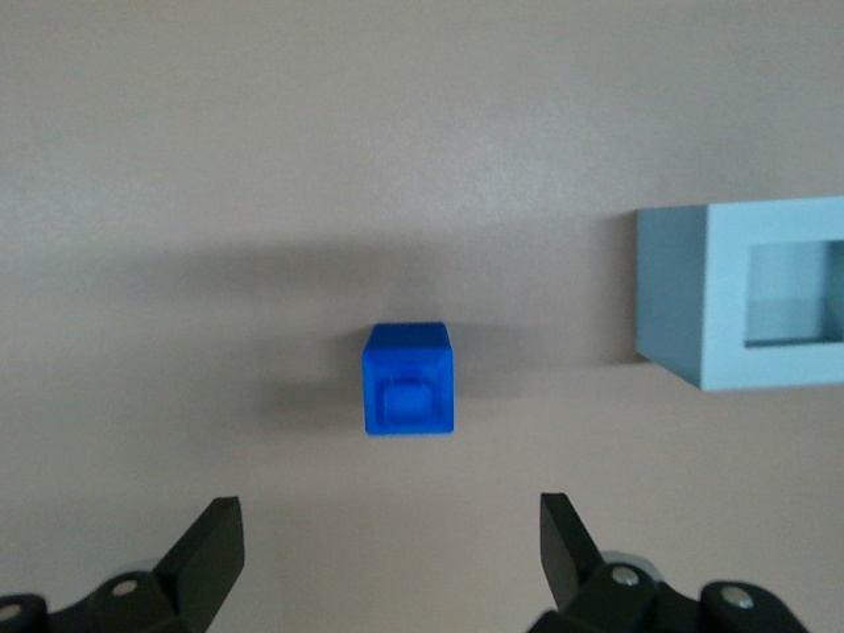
Can I get the width of the small bright-blue plastic block @ column 409, row 359?
A) 4.4 centimetres
B) 0.9 centimetres
C) 1.5 centimetres
D) 2.6 centimetres
A
What is the depth value of the small bright-blue plastic block @ column 409, row 359?
A) 41.5 centimetres
B) 14.8 centimetres
C) 24.8 centimetres
C
